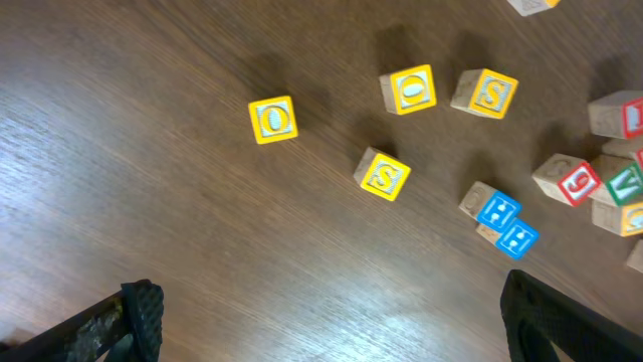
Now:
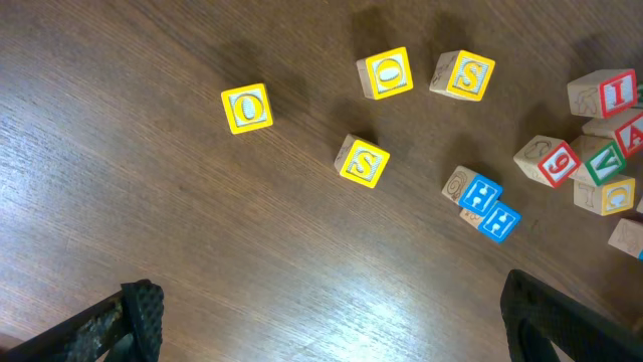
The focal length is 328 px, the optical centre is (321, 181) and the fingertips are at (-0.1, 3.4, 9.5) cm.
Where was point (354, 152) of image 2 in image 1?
[376, 166]
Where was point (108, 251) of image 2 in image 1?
[128, 253]
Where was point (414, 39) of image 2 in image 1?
[437, 57]
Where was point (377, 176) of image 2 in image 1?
[397, 190]
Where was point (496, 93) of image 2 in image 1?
[517, 110]
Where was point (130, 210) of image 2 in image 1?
[152, 214]
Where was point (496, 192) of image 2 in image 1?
[515, 209]
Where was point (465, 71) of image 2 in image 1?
[488, 90]
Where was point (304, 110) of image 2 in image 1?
[327, 122]
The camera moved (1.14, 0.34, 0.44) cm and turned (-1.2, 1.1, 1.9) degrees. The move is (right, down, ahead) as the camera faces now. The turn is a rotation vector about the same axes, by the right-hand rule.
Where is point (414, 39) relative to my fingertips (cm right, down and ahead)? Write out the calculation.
Same point in image 1: (437, 57)
Lens distortion: small
Without the rotation = (437, 57) rotated by (1.2, -1.1, -1.9) degrees = (427, 46)
Disparity in x = 427 − 414 = 13 px
Pixels from centre = 427 − 321 = 106 px
Depth = (focal length × move right − pixels from centre × move ahead) / disparity = (328 × 1.14 − 106 × 0.44) / 13 = (373.92 − 46.64) / 13 = 327.28 / 13 = 25.2 cm
Right of the camera = (x − centre x) × depth / focal length = (414 − 321) × 25.2 / 328 = 7.1 cm
Down from the camera = (y − centre y) × depth / focal length = (39 − 181) × 25.2 / 328 = -10.9 cm
From the fingertips = (right, down, depth) − fingertips = (7.1, -10.9, 25.2) − (-0.1, 3.4, 9.5) = (7.2, -14.3, 15.7) cm
Would the fingertips close on that exact spot? no
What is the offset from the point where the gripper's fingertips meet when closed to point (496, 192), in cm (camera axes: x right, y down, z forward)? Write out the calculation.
Same point in image 1: (515, 209)
Lens distortion: small
Without the rotation = (515, 209) rotated by (1.2, -1.1, -1.9) degrees = (507, 196)
Disparity in x = 507 − 496 = 11 px
Pixels from centre = 507 − 321 = 186 px
Depth = (focal length × move right − pixels from centre × move ahead) / disparity = (328 × 1.14 − 186 × 0.44) / 11 = (373.92 − 81.84) / 11 = 292.08 / 11 = 26.6 cm
Right of the camera ≈ 14.4 cm
Down from the camera ≈ 0.9 cm
From the fingertips = (right, down, depth) − fingertips = (14.4, 0.9, 26.6) − (-0.1, 3.4, 9.5) = (14.5, -2.5, 17.1) cm
Would the fingertips close on that exact spot? no
